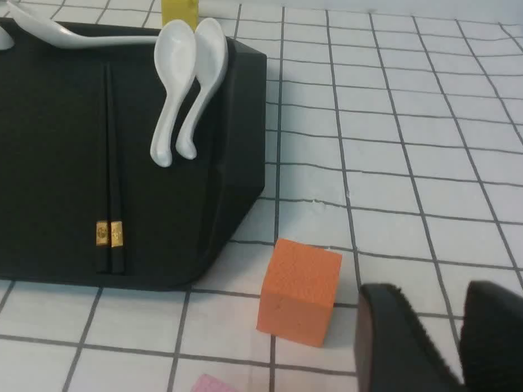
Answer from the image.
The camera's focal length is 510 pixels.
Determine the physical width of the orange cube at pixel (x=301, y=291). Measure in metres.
0.033 m
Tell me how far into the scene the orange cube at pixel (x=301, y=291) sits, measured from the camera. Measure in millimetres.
227 mm
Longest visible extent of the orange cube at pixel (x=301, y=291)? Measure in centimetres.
4.6 cm
